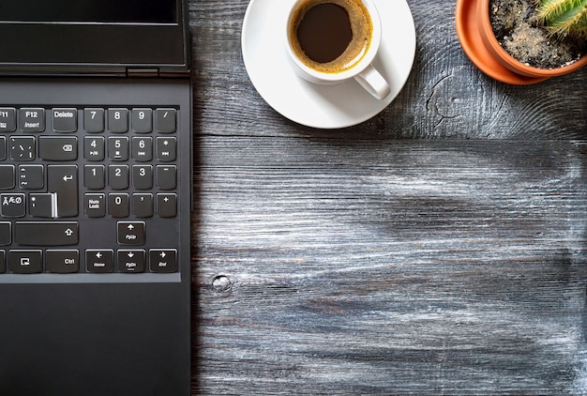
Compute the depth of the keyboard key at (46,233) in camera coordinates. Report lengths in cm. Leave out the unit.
58.5
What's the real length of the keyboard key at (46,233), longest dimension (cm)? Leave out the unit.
4.4
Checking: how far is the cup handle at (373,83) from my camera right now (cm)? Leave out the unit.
56.7
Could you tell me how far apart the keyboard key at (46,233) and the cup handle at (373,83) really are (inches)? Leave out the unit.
9.7
